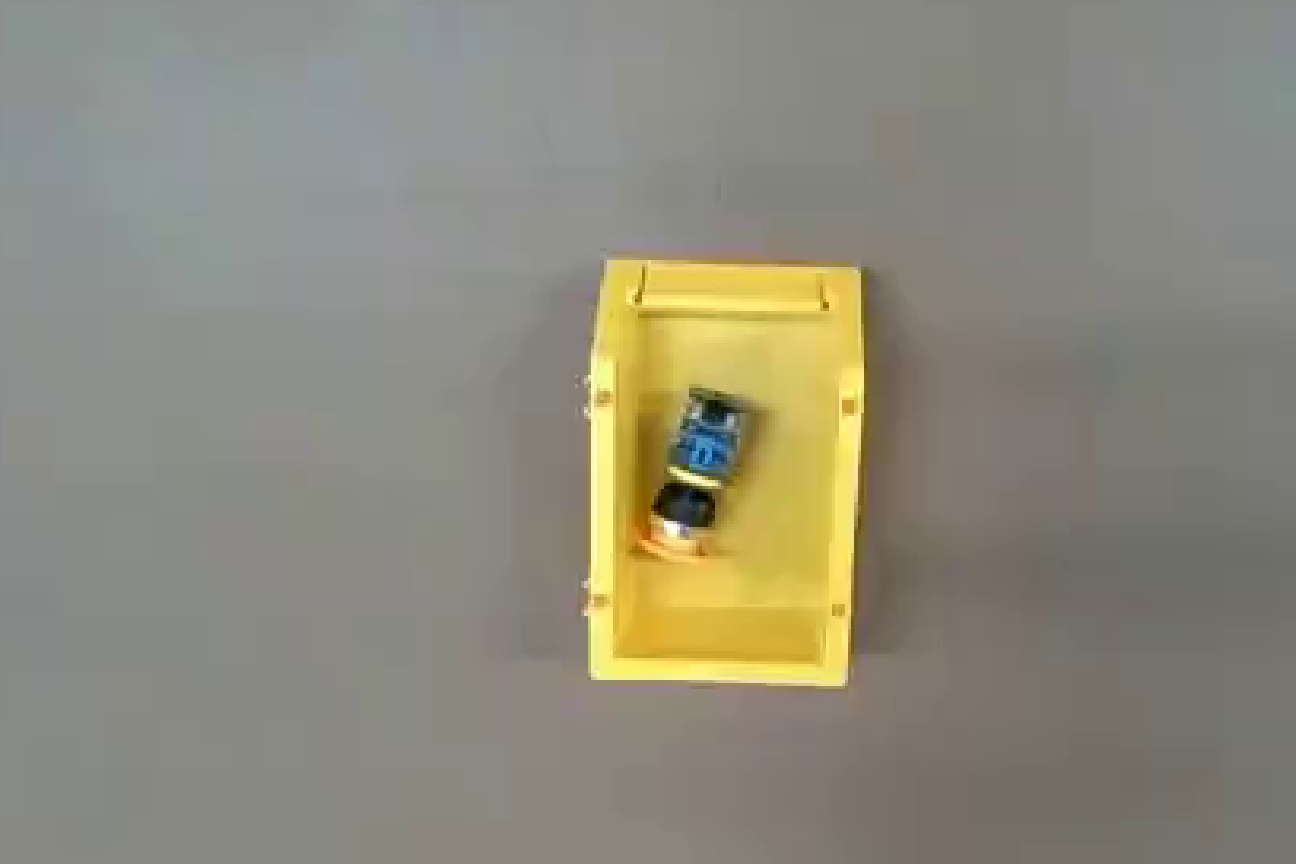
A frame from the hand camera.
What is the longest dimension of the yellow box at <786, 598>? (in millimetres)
189
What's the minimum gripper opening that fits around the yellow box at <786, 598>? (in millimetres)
117
